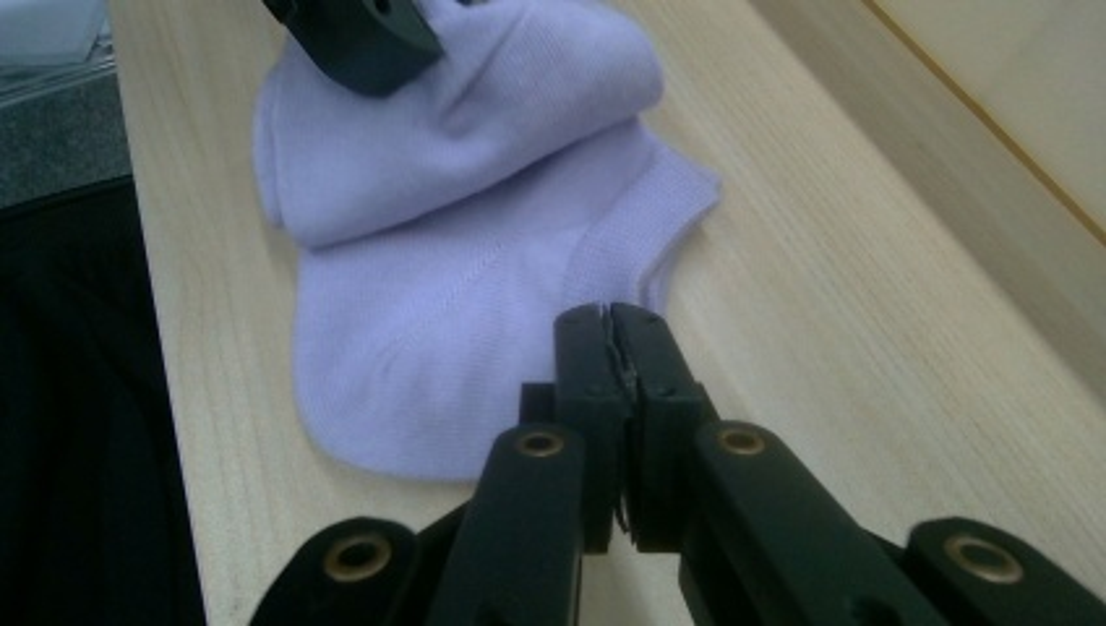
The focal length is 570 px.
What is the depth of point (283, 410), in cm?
11.8
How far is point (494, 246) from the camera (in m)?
0.112
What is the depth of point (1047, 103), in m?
0.129
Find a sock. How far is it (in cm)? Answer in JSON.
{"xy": [429, 298], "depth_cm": 10.9}
